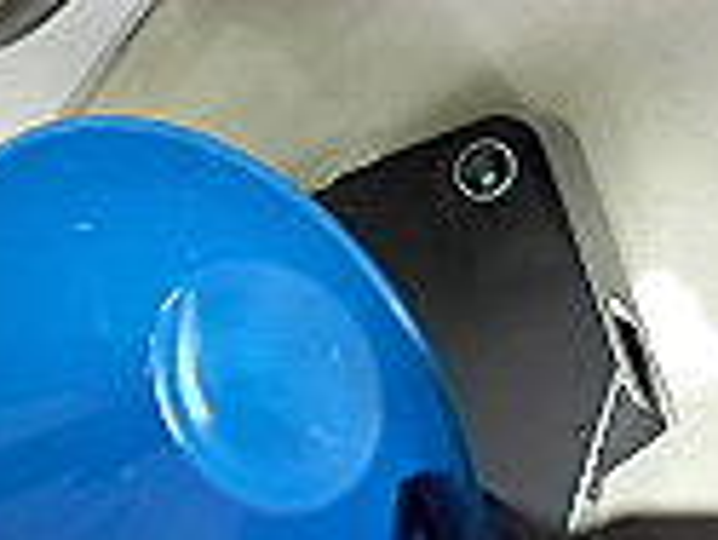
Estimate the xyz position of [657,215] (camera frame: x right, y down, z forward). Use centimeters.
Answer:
(37.8, -6.9, 65.5)

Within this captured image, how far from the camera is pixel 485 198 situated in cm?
46.2

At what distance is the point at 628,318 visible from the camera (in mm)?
467

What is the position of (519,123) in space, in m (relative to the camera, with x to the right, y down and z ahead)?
(0.141, -0.129, 0.455)

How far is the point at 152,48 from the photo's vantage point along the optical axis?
1035 millimetres

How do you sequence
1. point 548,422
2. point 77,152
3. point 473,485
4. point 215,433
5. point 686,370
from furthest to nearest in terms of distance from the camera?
point 686,370, point 548,422, point 215,433, point 77,152, point 473,485

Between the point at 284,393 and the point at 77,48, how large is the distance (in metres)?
1.033

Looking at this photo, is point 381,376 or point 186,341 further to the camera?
point 186,341

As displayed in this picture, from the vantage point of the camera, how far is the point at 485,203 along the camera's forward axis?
0.465 metres

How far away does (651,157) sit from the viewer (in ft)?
2.147

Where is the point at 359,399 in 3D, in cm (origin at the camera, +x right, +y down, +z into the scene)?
(0.0, 4.1, 16.5)

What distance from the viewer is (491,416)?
454mm

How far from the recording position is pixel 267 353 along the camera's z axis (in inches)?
7.05

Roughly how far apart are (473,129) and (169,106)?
754mm

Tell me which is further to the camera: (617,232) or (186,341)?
(617,232)

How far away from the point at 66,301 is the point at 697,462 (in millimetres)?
746

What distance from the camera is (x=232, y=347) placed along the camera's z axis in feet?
0.607

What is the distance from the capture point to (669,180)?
648 mm

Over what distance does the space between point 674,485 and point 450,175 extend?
1.709 feet

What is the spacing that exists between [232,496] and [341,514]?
1.77 inches

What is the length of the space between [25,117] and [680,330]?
1193 mm

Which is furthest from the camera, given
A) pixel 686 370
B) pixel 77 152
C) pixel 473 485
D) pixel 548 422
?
pixel 686 370

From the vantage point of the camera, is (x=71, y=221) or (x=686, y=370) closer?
(x=71, y=221)
